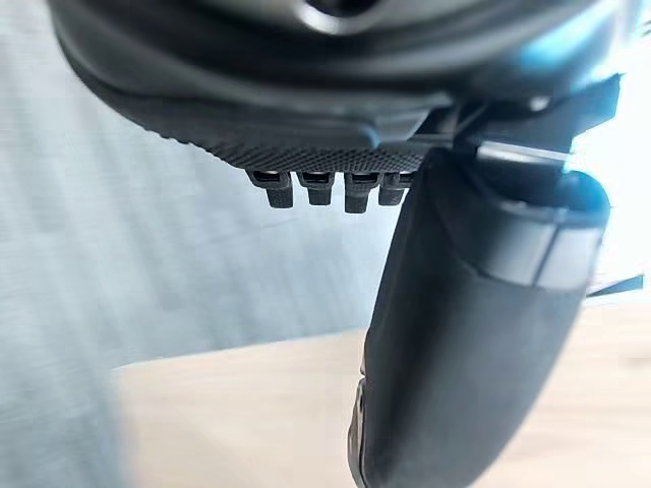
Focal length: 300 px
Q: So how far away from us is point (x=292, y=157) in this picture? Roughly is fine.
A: 0.08 m or so.
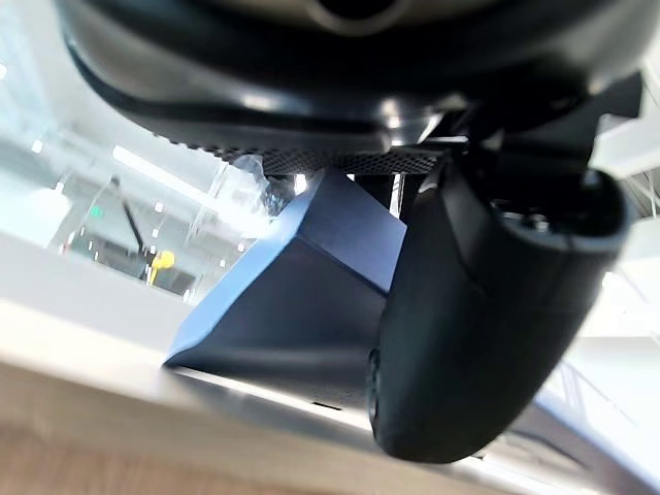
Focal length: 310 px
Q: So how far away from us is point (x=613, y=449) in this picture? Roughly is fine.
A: 0.15 m or so.
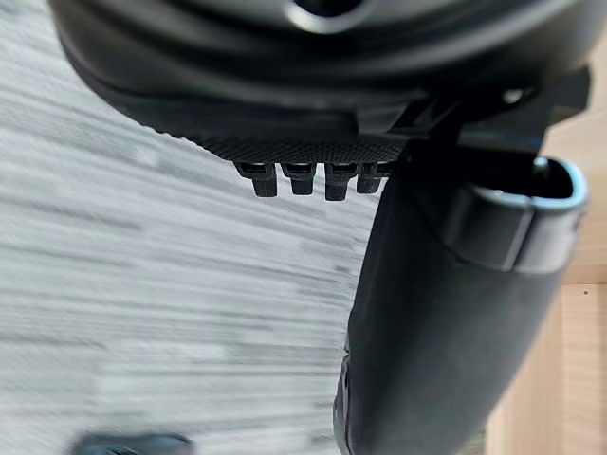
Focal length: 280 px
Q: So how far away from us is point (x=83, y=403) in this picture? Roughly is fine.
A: 0.44 m or so.
